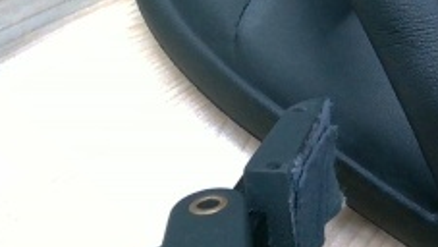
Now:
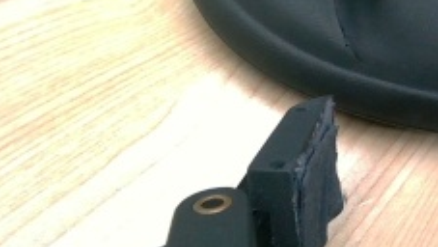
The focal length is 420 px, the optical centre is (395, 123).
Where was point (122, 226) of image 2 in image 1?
out of view
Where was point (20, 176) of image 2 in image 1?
[90, 203]
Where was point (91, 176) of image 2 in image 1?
[152, 200]
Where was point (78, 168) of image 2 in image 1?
[140, 193]
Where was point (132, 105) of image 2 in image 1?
[183, 129]
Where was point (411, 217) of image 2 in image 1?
out of view
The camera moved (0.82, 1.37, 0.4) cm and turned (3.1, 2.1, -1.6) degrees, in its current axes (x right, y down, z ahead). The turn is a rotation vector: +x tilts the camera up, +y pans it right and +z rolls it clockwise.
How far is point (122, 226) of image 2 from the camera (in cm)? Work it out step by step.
In image 1: out of view, so can't triangulate
Depth ≈ 12.2 cm
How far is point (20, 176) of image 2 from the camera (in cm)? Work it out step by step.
In image 1: (90, 203)
Lens distortion: too large to triangulate
Depth ≈ 12.0 cm
